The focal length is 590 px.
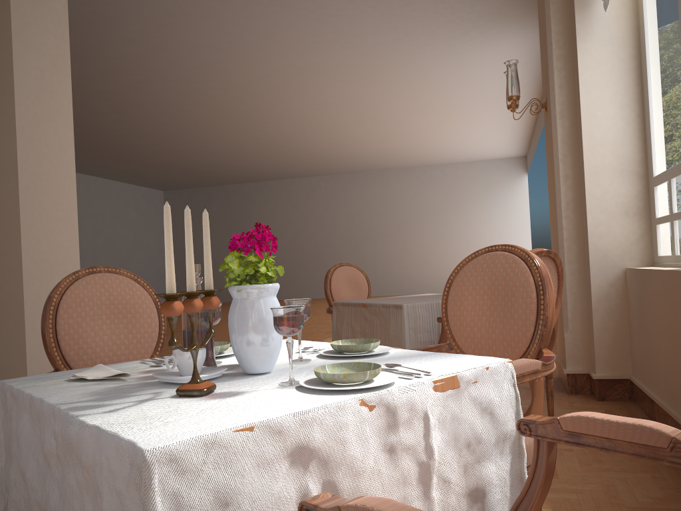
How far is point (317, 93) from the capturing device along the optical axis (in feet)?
34.0

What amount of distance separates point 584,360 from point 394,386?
3.18 meters

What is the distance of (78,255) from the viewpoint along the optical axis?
17.2 feet

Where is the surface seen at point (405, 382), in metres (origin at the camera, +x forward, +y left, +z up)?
(1.01, -0.11, -0.20)

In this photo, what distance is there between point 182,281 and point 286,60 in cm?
1332

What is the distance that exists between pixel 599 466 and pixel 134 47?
762 centimetres

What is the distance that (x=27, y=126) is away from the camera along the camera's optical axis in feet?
15.6

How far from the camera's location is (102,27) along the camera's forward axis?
7.22 meters

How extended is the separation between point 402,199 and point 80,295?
1710 cm

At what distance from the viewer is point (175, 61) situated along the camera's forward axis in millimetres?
8477

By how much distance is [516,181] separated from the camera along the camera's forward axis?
58.1 feet

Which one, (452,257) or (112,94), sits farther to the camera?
(452,257)

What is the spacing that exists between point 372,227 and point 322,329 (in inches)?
400

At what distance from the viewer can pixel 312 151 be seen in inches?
602

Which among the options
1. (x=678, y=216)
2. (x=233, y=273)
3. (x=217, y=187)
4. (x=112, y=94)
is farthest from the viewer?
(x=217, y=187)

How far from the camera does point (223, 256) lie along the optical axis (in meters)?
20.2

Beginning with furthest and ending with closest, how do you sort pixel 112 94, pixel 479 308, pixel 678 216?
pixel 112 94
pixel 678 216
pixel 479 308

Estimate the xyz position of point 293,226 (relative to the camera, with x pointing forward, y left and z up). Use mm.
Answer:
(19511, 1551, 1195)

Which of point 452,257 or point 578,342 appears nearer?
point 578,342

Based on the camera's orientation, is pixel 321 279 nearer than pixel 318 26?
No

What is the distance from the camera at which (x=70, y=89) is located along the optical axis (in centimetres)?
525

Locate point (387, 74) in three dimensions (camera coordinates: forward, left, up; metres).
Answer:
(9.52, -0.76, 3.04)

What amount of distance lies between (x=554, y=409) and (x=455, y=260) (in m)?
14.9
